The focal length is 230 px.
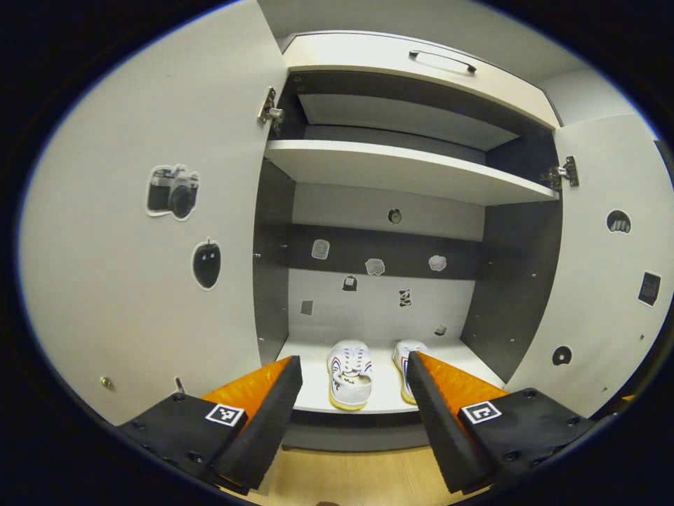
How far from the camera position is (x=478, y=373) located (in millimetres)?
412

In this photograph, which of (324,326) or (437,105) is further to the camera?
(324,326)

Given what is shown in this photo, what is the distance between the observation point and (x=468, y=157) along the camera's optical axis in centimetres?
53.6

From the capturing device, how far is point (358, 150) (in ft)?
0.977

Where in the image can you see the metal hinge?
[270, 112]

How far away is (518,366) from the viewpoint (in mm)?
329

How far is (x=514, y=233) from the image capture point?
1.460ft

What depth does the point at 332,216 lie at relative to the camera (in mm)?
578

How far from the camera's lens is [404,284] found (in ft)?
1.977

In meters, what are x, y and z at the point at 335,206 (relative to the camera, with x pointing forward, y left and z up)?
(0.574, 0.006, 0.138)

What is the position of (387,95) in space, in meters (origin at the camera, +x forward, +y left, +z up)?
(0.361, -0.100, 0.384)

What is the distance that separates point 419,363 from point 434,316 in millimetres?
575

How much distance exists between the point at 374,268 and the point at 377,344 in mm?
262

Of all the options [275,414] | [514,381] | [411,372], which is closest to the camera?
[275,414]

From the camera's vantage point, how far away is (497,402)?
0.184 ft

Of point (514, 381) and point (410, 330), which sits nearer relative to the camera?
point (514, 381)

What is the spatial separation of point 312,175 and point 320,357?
0.503 meters

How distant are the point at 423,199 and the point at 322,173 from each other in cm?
29.7
